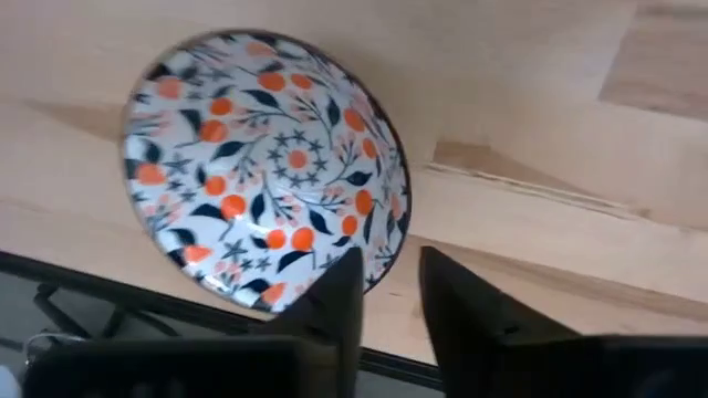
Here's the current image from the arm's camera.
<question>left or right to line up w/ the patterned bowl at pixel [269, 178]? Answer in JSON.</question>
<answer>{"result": "left"}</answer>
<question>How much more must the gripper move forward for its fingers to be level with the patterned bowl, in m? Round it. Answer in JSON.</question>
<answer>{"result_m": 0.08}</answer>
